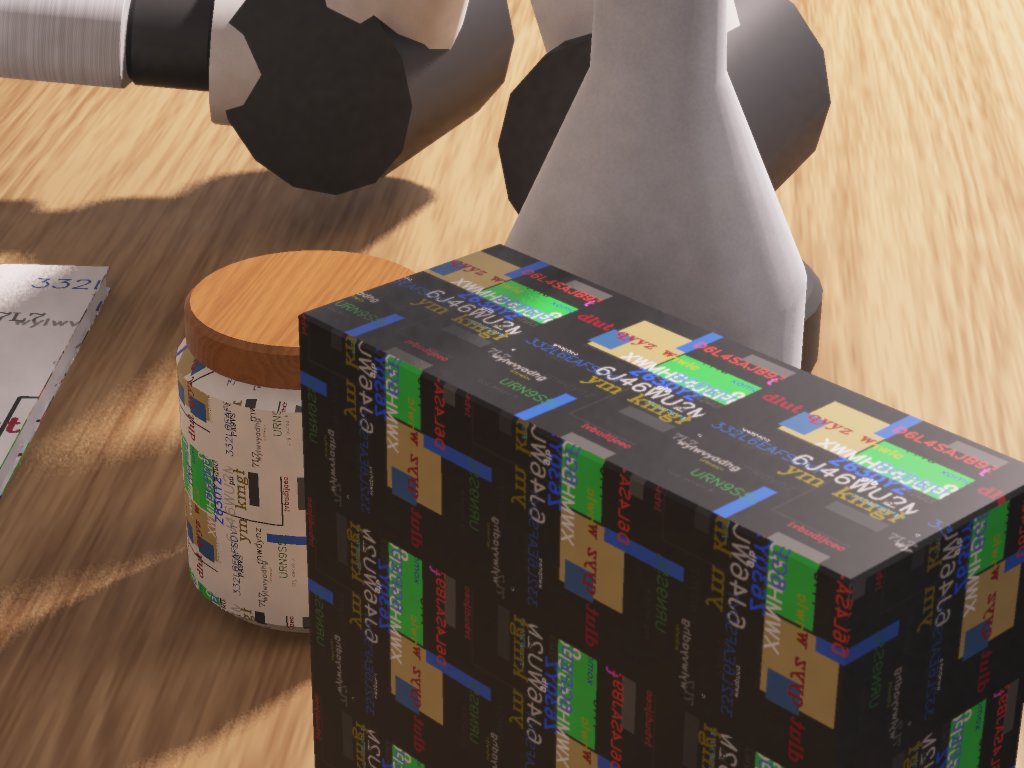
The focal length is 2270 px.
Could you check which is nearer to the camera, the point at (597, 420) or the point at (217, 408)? point at (597, 420)
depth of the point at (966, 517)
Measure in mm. 396
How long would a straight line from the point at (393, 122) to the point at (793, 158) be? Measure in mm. 196
